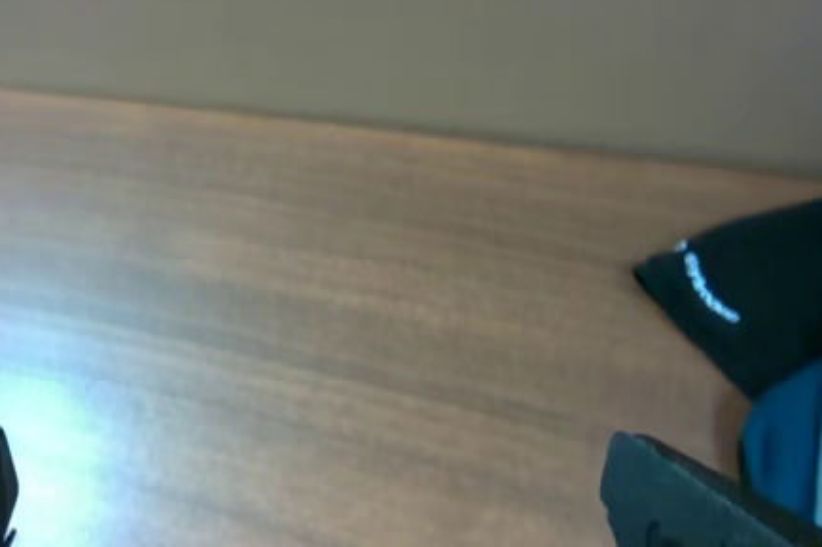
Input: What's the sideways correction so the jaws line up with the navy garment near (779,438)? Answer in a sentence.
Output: The side offset from the fingertips to the navy garment near (779,438) works out to 24.2cm right.
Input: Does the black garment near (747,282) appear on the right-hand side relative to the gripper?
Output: Yes.
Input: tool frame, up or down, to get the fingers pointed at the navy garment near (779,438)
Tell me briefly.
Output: Shift down.
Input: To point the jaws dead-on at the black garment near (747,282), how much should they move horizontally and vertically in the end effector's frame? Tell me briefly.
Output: You'd move 27.0cm right and 11.9cm down.
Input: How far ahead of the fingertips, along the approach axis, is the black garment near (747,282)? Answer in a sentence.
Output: Measured along the approach axis, the fingertips are short of the black garment near (747,282) by 27.2cm.
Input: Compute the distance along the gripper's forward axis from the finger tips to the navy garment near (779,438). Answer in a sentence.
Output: The navy garment near (779,438) lies ahead of the gripper tips, along the gripper axis, by 17.9cm.
